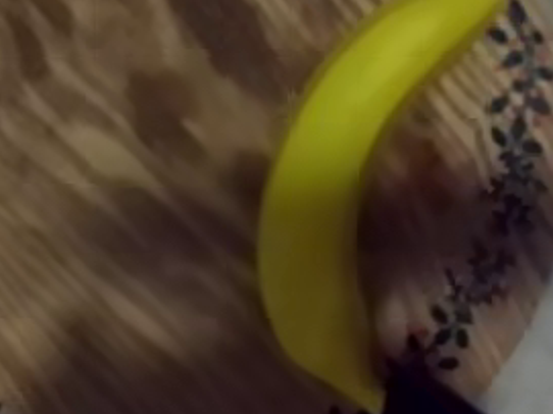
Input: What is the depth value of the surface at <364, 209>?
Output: Approx. 30.1 cm
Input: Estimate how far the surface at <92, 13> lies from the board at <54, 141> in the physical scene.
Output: Approx. 5.7 cm
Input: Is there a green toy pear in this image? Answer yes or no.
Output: No
